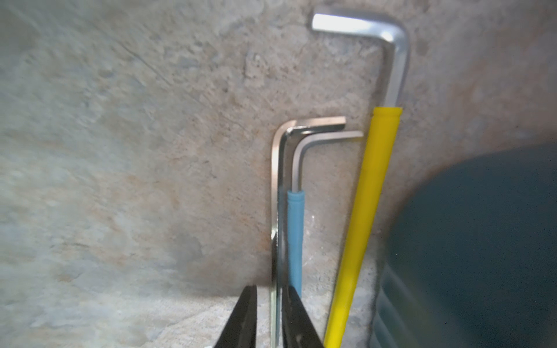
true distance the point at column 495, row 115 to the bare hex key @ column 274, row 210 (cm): 10.1
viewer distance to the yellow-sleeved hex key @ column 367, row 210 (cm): 8.1
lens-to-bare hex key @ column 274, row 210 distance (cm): 8.3
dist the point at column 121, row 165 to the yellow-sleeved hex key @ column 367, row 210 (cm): 9.5
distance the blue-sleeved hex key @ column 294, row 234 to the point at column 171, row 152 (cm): 5.8
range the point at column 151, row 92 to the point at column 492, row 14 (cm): 11.9
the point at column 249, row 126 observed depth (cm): 7.0
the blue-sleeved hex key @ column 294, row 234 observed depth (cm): 8.5
